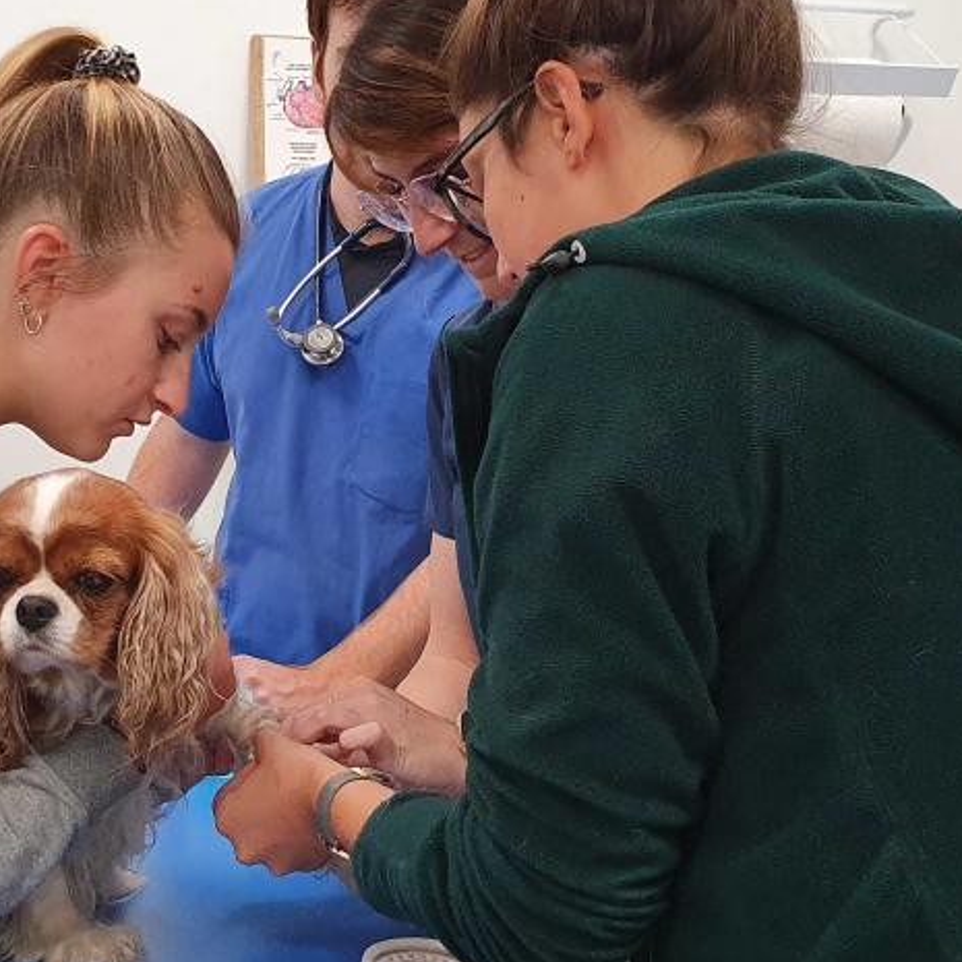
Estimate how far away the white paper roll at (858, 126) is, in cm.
298.6
